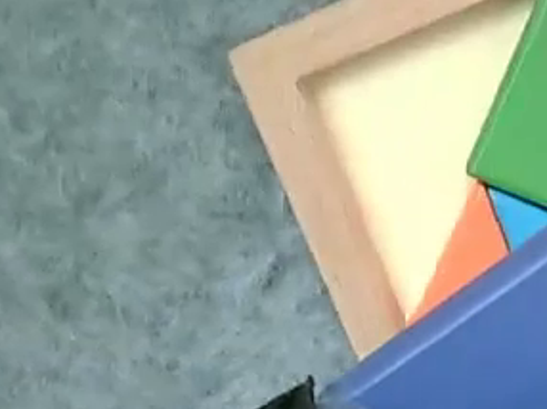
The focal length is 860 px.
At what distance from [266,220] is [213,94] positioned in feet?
0.087

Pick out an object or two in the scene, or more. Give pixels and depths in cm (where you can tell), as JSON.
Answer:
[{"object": "square wooden tray", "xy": [270, 92], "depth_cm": 16.0}, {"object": "dark blue triangle", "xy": [482, 398]}]

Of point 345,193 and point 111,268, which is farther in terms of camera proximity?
point 111,268

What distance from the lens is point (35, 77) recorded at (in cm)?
18.0

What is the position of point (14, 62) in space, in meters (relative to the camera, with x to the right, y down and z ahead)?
(-0.050, -0.027, 0.181)

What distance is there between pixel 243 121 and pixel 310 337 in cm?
4.6

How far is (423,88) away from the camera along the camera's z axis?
0.160 m

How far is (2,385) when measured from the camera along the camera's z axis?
0.198 metres

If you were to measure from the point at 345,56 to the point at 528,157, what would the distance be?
0.122 ft

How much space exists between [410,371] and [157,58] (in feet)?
0.285

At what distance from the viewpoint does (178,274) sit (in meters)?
0.183

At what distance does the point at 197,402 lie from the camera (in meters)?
0.188

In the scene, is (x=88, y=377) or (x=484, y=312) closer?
(x=484, y=312)

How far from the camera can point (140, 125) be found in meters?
0.177

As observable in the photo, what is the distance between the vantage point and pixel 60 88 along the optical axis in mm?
180

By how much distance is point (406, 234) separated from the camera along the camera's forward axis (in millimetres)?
166

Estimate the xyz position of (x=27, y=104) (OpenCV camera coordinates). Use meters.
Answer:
(-0.048, -0.020, 0.182)

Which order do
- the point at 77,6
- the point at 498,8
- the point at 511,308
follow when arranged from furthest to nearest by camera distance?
the point at 77,6 → the point at 498,8 → the point at 511,308
